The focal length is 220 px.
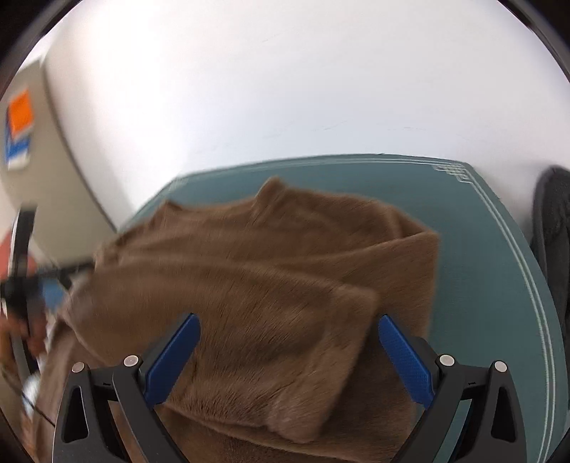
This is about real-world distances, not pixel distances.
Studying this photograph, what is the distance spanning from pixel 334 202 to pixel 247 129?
11.93 inches

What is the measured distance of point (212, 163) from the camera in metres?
0.51

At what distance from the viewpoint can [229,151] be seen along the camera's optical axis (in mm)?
469

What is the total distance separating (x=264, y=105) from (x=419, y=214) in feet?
1.10

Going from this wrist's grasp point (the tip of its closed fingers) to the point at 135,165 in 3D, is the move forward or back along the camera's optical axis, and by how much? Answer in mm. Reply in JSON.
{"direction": "forward", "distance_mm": 435}

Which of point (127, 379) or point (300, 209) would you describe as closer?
point (127, 379)

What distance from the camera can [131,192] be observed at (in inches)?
25.78

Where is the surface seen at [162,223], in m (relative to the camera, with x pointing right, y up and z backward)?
(-0.185, 0.031, -0.286)

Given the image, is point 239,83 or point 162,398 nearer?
point 162,398

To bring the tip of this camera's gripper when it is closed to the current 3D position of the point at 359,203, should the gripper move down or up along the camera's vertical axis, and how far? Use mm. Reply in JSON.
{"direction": "up", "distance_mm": 79}

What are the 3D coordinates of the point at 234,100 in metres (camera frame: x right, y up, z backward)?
(-0.106, 0.289, -0.364)

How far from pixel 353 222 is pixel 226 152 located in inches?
15.12

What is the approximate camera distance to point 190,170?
53.9 centimetres

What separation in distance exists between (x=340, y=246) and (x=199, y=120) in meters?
0.44

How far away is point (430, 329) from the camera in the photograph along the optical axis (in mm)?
157

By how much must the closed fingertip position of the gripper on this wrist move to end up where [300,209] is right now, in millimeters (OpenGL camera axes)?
(12, 74, -105)

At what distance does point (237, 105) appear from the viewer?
14.69 inches

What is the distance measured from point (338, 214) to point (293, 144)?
0.26 m

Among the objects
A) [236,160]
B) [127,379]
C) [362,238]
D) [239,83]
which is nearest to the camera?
[127,379]

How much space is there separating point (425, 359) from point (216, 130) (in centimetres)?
52.1

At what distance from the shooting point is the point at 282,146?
42.5cm

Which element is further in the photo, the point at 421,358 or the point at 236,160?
the point at 236,160

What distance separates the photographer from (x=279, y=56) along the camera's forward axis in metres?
0.28

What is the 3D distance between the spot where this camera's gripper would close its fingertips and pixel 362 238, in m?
0.11

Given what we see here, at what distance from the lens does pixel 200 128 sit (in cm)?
43.4

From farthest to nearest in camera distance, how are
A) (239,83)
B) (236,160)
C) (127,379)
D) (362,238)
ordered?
(236,160), (239,83), (362,238), (127,379)

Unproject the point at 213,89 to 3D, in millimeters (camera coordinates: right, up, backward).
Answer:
(-152, 318, -352)
